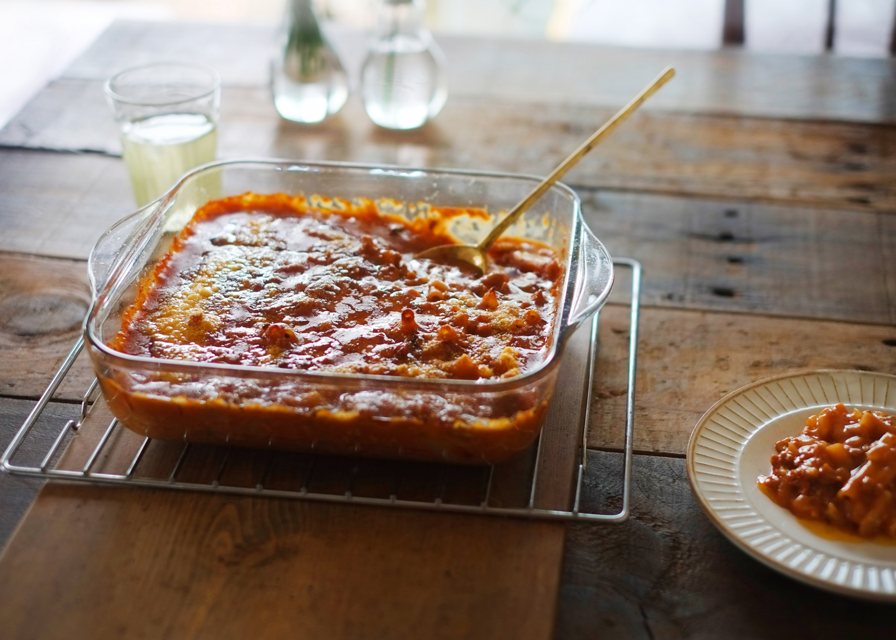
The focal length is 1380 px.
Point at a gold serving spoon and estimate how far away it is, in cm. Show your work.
Pixel: (543, 186)
Edges: (433, 260), (674, 70)
Size in the image = √((674 - 433)² + (260 - 70)²) = 307 px
Real size ≈ 16.3 cm
Distance = focal length · real size / size in the image = 1380 · 16.3 / 307 = 73.3 cm
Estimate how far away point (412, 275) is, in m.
0.72
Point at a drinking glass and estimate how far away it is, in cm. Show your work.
Pixel: (165, 122)
Edges: (147, 202), (176, 63)
Size in the image = √((176 - 147)² + (202 - 63)²) = 142 px
Real size ≈ 8.6 cm
Distance = focal length · real size / size in the image = 1380 · 8.6 / 142 = 83.6 cm
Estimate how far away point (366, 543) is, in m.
0.60
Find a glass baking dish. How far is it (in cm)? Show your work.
Pixel: (321, 392)
Edges: (88, 342), (597, 310)
Size in the image = √((597 - 88)² + (342 - 310)²) = 510 px
Real size ≈ 23.0 cm
Distance = focal length · real size / size in the image = 1380 · 23.0 / 510 = 62.2 cm
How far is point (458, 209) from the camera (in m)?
0.76
